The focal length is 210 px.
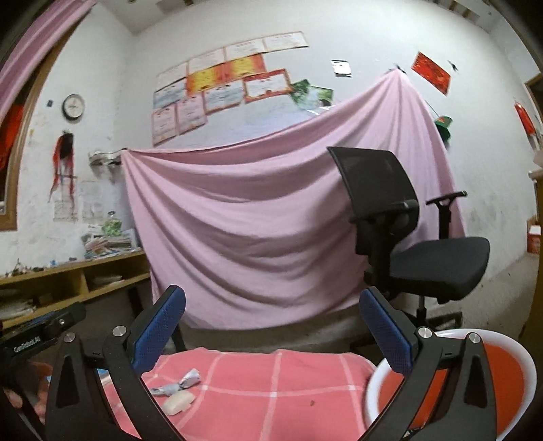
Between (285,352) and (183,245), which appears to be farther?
(183,245)

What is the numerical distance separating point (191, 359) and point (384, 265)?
53.9 cm

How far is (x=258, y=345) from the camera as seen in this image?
3.503 feet

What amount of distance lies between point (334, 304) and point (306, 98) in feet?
3.623

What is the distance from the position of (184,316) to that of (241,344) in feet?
1.221

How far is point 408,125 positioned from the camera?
0.874 m

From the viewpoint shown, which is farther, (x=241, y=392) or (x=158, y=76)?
(x=158, y=76)

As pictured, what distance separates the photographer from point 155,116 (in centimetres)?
113.6

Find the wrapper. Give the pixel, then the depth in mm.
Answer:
[178, 386], 218 mm

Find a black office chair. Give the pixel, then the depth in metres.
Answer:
(432, 263), 0.494 metres

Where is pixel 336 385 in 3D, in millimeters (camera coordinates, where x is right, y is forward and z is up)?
(89, 207, -213)

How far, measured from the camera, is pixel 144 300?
1170mm

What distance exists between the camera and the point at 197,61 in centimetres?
109.3

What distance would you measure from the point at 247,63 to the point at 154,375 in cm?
153.1

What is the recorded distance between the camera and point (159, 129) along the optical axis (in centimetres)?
113.0

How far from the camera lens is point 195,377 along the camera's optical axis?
0.239 m

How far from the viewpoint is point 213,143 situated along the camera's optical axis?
3.538ft

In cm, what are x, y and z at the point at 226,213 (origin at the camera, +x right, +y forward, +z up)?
(-21.1, 100.8, 6.3)
